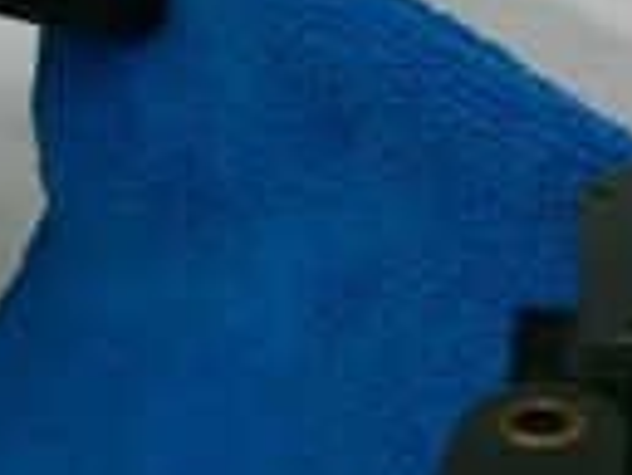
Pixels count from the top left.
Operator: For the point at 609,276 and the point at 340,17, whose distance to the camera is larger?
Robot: point at 340,17
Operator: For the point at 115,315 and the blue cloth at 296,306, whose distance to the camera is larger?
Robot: point at 115,315
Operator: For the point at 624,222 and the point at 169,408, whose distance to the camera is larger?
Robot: point at 169,408
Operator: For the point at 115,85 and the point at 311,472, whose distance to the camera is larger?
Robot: point at 115,85
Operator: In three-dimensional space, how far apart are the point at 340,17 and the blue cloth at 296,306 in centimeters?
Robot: 4.5
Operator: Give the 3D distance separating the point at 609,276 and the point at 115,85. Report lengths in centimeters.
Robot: 13.3
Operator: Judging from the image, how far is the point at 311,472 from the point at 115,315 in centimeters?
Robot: 5.3
